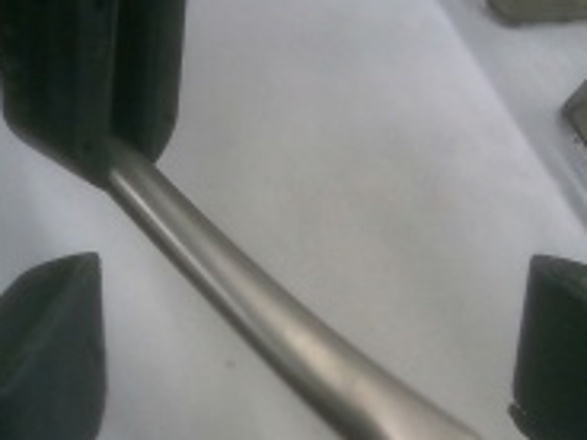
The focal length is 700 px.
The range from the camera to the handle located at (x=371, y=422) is 13.5 centimeters.
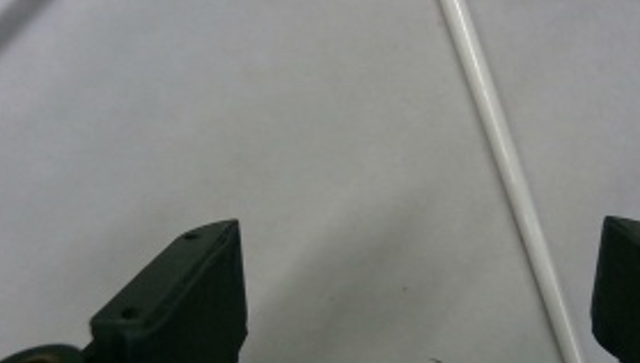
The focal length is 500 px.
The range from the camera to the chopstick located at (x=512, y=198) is 14.2 centimeters.
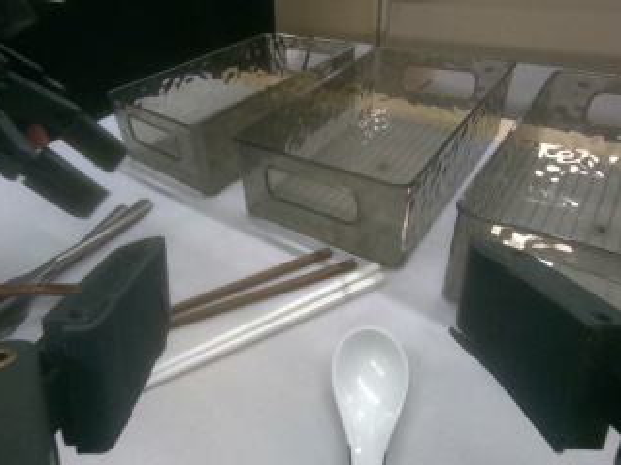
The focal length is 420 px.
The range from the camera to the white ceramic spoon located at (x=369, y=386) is 23.9 centimeters.
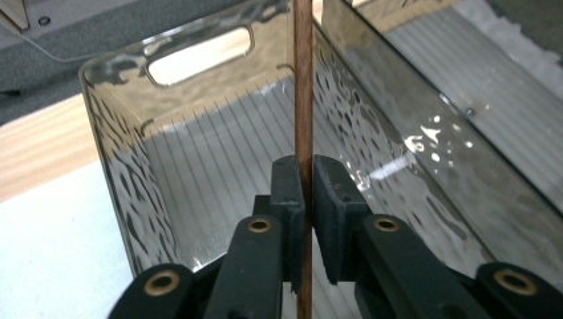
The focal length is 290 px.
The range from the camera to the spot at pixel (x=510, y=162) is 14.7 centimeters.
